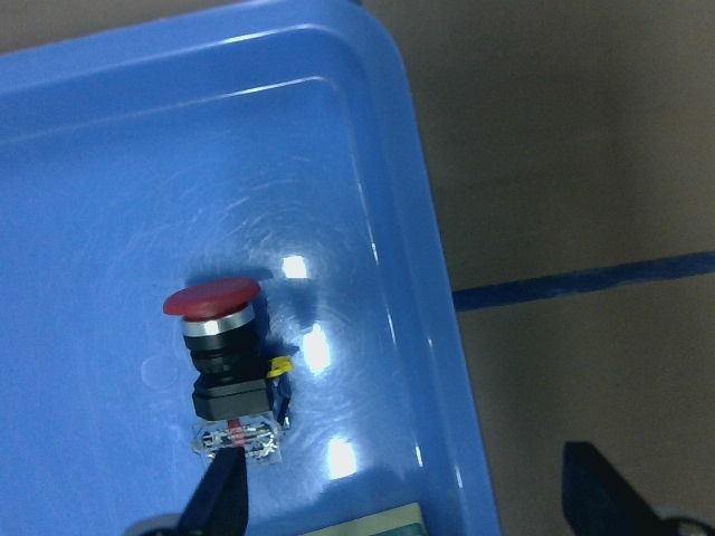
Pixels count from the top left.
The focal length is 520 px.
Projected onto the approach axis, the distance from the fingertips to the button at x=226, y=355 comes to 5.1 centimeters.
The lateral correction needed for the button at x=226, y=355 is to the left.
